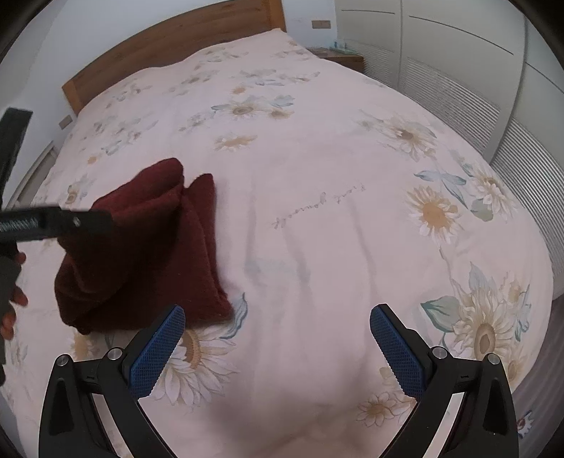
Guess how far pixel (x=371, y=286) is from the lens. Use metres. Answer in JSON.
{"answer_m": 0.218}

Estimate the camera's range to the pale pink duvet at (x=319, y=217). Use metres. Answer in JSON.
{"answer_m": 0.276}

